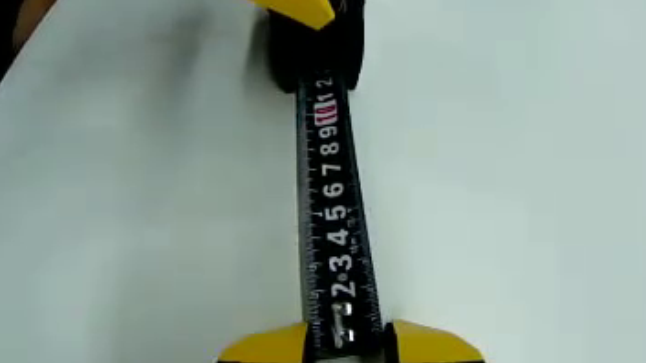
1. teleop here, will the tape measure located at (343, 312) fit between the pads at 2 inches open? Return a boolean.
true
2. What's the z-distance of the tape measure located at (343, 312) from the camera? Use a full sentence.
From where the picture was taken, the tape measure located at (343, 312) is about 11.3 centimeters away.
